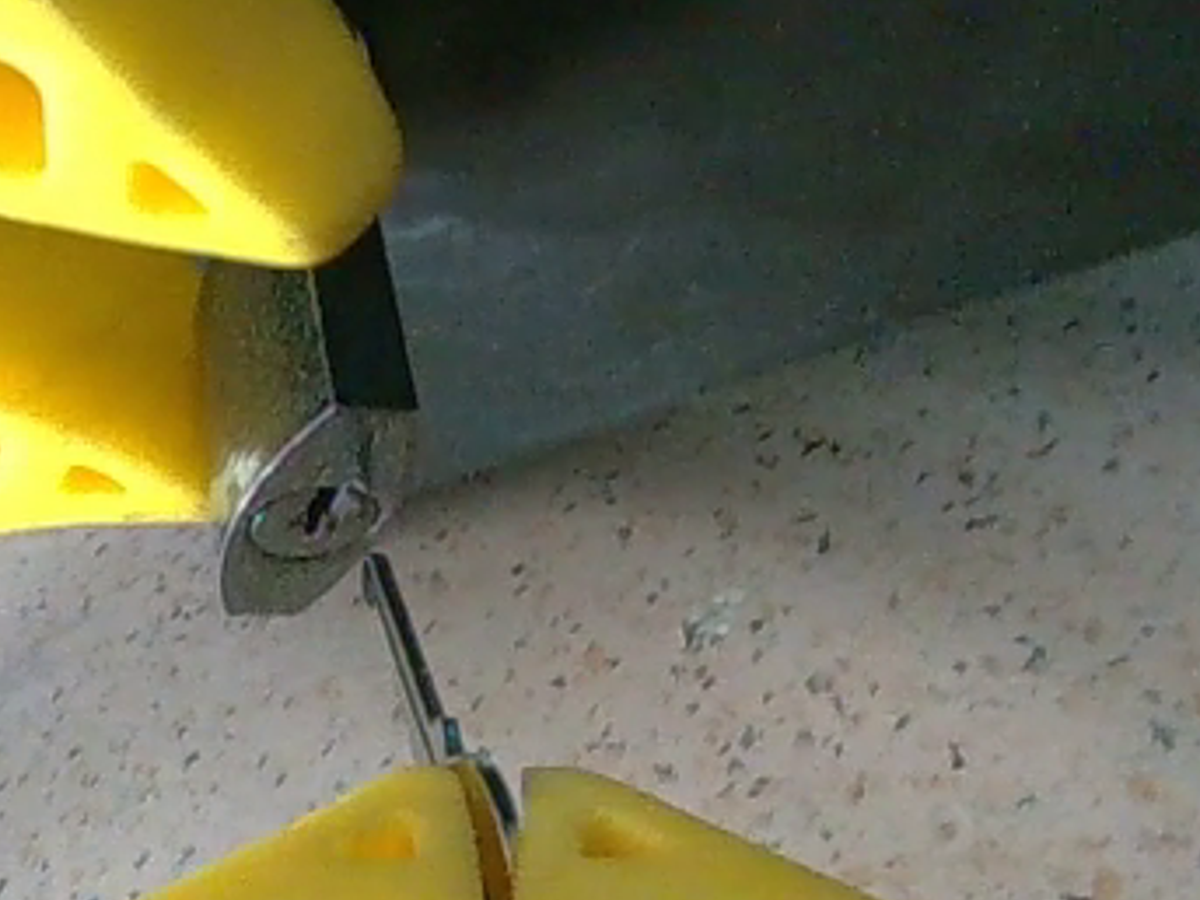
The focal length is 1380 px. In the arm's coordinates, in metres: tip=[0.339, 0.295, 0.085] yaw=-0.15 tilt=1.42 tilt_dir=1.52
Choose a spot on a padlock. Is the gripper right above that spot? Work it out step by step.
Padlock: at (299, 502)
Spot straight below the gripper: below the picture
Offset right in the picture ≈ -0.010 m
Offset up in the picture ≈ 0.029 m
Picture right, in the arm's axes = (cos(yaw), sin(yaw)) = (cos(-0.15), sin(-0.15)) = (0.989, -0.149)
Picture up, in the arm's axes = (-sin(yaw), cos(yaw)) = (0.149, 0.989)
Move = offset right * picture right + offset up * picture up = -0.010 * (0.989, -0.149) + 0.029 * (0.149, 0.989) = (-0.006, 0.030) m
New position = tip + move = (0.339, 0.295) + (-0.006, 0.030) = (0.333, 0.325) m
Distance to move = sqrt((-0.006)^2 + 0.030^2) = 0.031 m
Lined up (within 0.02 m)? 0.031 >= 0.02, so no
